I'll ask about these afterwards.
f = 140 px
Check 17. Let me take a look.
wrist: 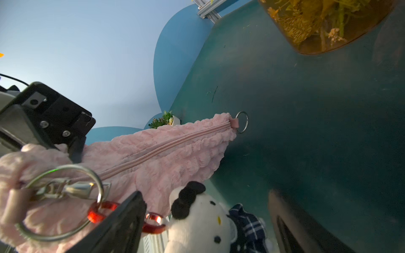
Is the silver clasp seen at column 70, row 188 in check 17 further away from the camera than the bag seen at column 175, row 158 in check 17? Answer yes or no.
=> no
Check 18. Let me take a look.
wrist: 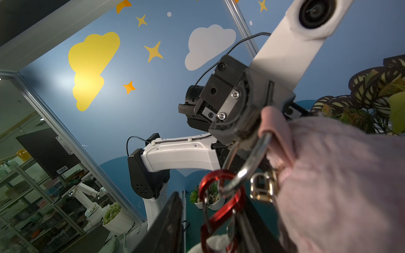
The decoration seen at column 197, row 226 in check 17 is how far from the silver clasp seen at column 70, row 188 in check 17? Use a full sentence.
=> The distance of the silver clasp seen at column 70, row 188 in check 17 from the decoration seen at column 197, row 226 in check 17 is about 105mm.
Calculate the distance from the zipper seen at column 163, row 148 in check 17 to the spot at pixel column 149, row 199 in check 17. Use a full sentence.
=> The spot at pixel column 149, row 199 in check 17 lies at a distance from the zipper seen at column 163, row 148 in check 17 of about 56mm.
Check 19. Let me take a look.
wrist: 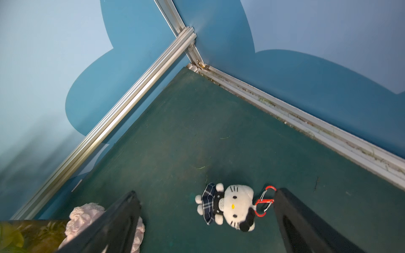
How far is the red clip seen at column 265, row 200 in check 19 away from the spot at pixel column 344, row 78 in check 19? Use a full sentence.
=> In the real scene, the red clip seen at column 265, row 200 in check 19 and the spot at pixel column 344, row 78 in check 19 are separated by 212mm, point to point.
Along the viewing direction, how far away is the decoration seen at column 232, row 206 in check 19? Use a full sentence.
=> The depth of the decoration seen at column 232, row 206 in check 19 is 237mm.
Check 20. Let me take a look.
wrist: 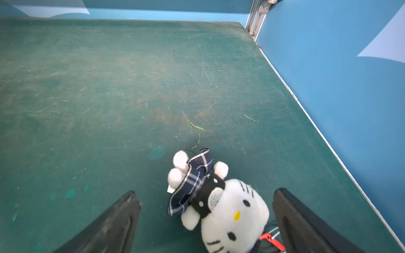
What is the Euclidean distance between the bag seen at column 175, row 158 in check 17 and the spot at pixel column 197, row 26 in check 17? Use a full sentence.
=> The straight-line distance between the bag seen at column 175, row 158 in check 17 and the spot at pixel column 197, row 26 in check 17 is 759mm.
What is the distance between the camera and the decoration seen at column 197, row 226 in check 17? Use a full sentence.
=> The decoration seen at column 197, row 226 in check 17 sits 118mm from the camera.
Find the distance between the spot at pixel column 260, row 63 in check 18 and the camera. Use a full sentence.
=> The range from the camera to the spot at pixel column 260, row 63 in check 18 is 141mm.
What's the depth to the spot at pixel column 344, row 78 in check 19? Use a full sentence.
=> Measured from the camera, the spot at pixel column 344, row 78 in check 19 is 194mm away.
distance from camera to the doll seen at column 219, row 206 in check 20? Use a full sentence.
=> The doll seen at column 219, row 206 in check 20 lies at roughly 120mm from the camera.
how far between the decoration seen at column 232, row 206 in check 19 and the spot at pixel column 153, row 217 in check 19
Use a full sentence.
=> The vector from the decoration seen at column 232, row 206 in check 19 to the spot at pixel column 153, row 217 in check 19 has a length of 196mm.
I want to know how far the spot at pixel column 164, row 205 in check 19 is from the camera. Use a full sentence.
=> The estimated depth of the spot at pixel column 164, row 205 in check 19 from the camera is 322mm.
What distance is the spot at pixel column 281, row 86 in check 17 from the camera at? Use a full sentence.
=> Along the camera's viewing axis, the spot at pixel column 281, row 86 in check 17 is 284mm out.
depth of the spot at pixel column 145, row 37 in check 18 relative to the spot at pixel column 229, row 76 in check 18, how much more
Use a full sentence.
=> The extra depth of the spot at pixel column 145, row 37 in check 18 over the spot at pixel column 229, row 76 in check 18 is 575mm.
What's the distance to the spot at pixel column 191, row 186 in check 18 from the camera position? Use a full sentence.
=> Measured from the camera, the spot at pixel column 191, row 186 in check 18 is 872mm away.
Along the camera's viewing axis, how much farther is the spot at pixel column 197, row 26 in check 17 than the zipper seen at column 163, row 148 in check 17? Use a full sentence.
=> Relative to the camera, the spot at pixel column 197, row 26 in check 17 is deeper than the zipper seen at column 163, row 148 in check 17 by 569mm.
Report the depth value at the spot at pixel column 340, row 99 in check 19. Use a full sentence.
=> The photo places the spot at pixel column 340, row 99 in check 19 at a depth of 229mm.
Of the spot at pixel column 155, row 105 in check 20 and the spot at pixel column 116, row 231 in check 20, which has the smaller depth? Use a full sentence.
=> Weighing the spot at pixel column 155, row 105 in check 20 against the spot at pixel column 116, row 231 in check 20 for camera distance, the nearer is the spot at pixel column 116, row 231 in check 20.
